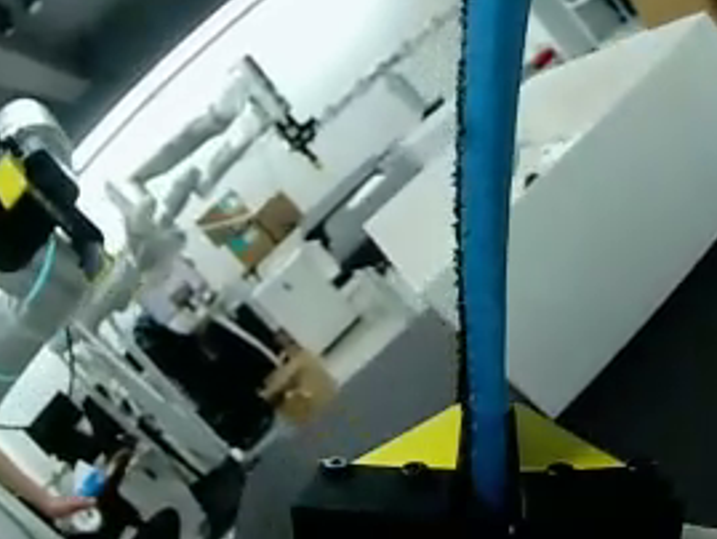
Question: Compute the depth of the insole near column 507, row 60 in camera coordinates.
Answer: Roughly 0.07 meters

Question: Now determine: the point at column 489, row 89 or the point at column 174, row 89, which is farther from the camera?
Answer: The point at column 174, row 89

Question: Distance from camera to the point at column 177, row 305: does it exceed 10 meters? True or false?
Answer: False

